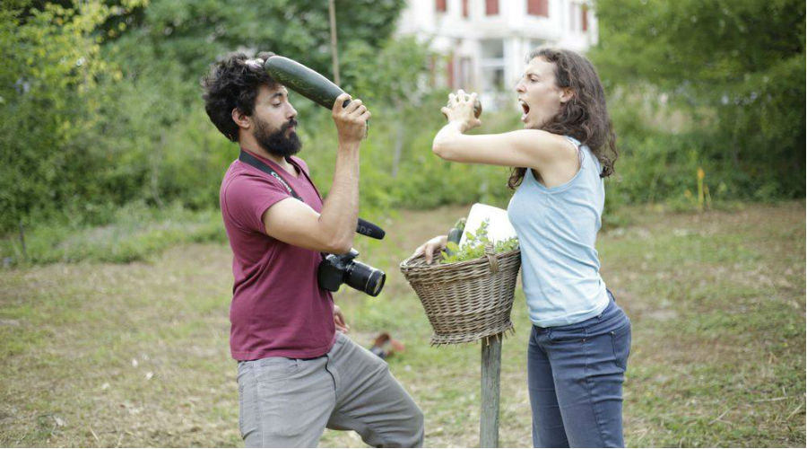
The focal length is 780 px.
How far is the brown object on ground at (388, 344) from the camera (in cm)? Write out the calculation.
Edge pixels: (378, 334), (401, 352)
Physical size ≈ 21.9 cm
Apparent size = √((401 − 378)² + (352 − 334)²) = 29 px
Depth = focal length × physical size ÷ apparent size = 780 × 21.9 ÷ 29 = 589.0 cm
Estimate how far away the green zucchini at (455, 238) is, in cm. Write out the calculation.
Edge pixels: (461, 218), (449, 254)
Physical size ≈ 14.5 cm
Apparent size = √((461 − 449)² + (254 − 218)²) = 38 px
Depth = focal length × physical size ÷ apparent size = 780 × 14.5 ÷ 38 = 297.6 cm
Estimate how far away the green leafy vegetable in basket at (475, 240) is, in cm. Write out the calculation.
Edge pixels: (441, 253), (518, 239)
Physical size ≈ 27.8 cm
Apparent size = √((518 − 441)² + (253 − 239)²) = 78 px
Depth = focal length × physical size ÷ apparent size = 780 × 27.8 ÷ 78 = 278.0 cm
